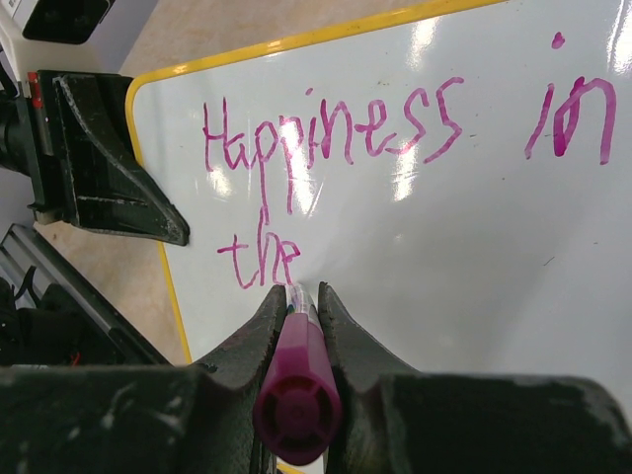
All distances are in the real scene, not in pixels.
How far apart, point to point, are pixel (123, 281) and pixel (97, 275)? Around 6.0 centimeters
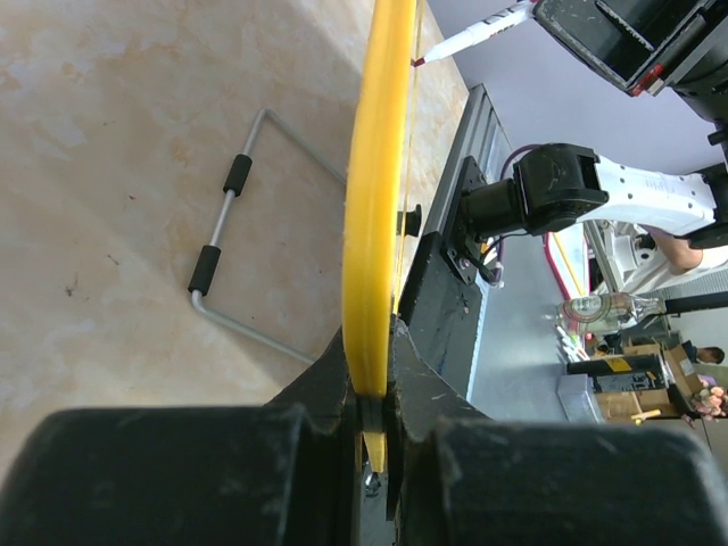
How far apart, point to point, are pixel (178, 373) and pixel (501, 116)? Around 73.4 centimeters
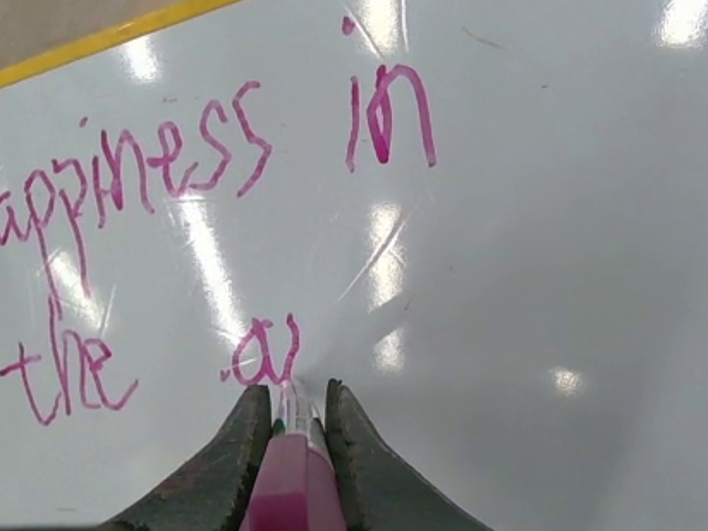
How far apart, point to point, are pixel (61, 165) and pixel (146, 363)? Around 7.6 centimeters
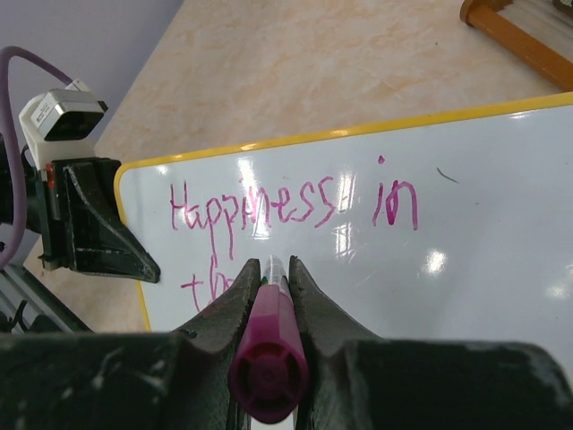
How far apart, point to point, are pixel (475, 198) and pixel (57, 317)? Around 60.3 centimeters
